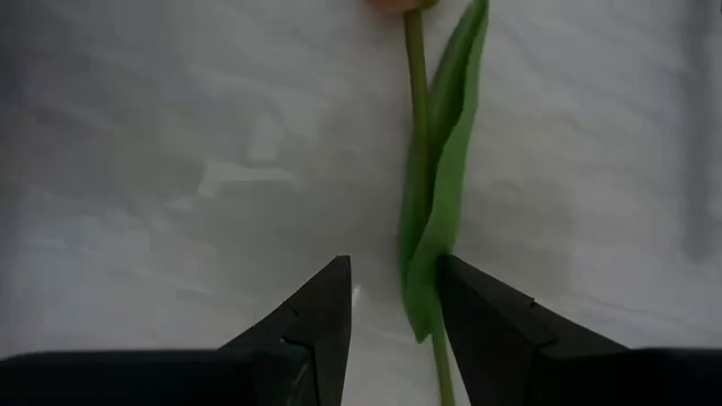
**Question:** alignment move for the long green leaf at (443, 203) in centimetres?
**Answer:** right by 1.4, then up by 1.8

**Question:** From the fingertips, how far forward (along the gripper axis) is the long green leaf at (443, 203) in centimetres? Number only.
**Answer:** 0.8

